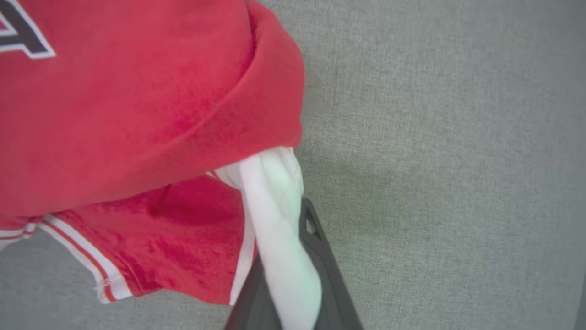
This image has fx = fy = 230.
Q: From where this photo was taken, how far away is pixel (97, 277)?
A: 39.7 centimeters B: 23.1 centimeters C: 13.4 centimeters
A: C
Q: How far off is pixel (502, 206) from whoever took this picture?
A: 17.2 centimeters B: 9.0 centimeters
A: A
Q: How far away does pixel (335, 238) sit from the point where this was shot?
A: 15.4 centimeters B: 10.8 centimeters
A: A
Q: More than 40 centimeters between the camera and pixel (339, 180)?
A: No B: Yes
A: A
Q: Please determine how far apart pixel (443, 194) and pixel (502, 89) are.
A: 6.9 centimeters B: 16.5 centimeters C: 10.7 centimeters
A: C
Q: Q: distance between pixel (335, 238) and pixel (490, 24)?
A: 39.8 centimeters B: 12.8 centimeters C: 22.6 centimeters D: 70.0 centimeters
A: C
Q: Find the depth of pixel (502, 89).
A: 30.6 centimeters B: 18.0 centimeters C: 6.2 centimeters D: 10.6 centimeters
A: B
